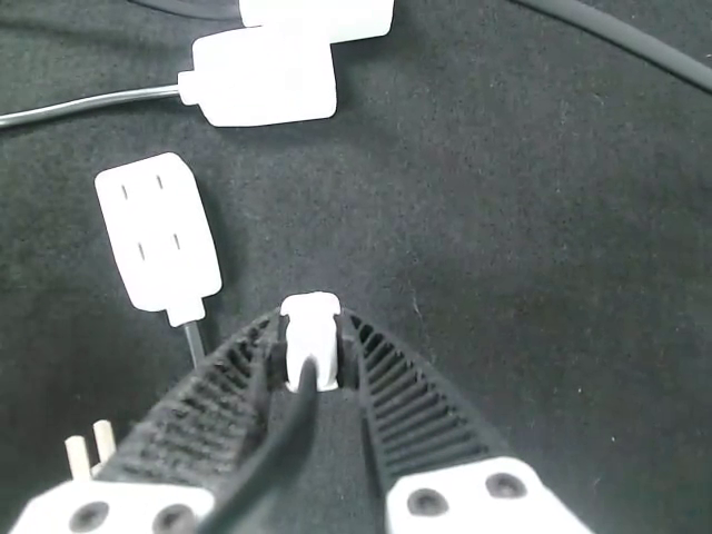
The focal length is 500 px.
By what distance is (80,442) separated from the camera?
0.167 meters

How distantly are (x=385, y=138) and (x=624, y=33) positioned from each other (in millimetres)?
103

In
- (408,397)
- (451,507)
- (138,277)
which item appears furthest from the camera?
(138,277)

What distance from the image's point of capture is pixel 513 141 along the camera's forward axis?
190 millimetres

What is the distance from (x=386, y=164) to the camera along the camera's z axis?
0.619 feet

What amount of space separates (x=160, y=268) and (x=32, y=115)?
0.279 ft

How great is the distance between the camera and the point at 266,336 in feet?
0.386

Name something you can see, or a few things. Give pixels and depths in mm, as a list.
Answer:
- small white plug (309, 323): 125 mm

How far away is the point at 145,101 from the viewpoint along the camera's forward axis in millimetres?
193

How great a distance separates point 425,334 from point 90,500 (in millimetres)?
124

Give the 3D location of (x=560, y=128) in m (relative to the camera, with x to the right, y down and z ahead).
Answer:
(0.079, -0.049, 0.191)

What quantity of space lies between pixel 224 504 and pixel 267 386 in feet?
0.109

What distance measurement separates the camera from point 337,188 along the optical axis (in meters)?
0.187

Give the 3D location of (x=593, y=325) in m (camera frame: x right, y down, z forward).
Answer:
(0.086, 0.023, 0.179)

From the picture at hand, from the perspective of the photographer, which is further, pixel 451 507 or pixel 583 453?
pixel 583 453

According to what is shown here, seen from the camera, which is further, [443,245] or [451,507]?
[443,245]

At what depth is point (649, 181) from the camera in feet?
0.616

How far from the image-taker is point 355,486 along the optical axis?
171 mm
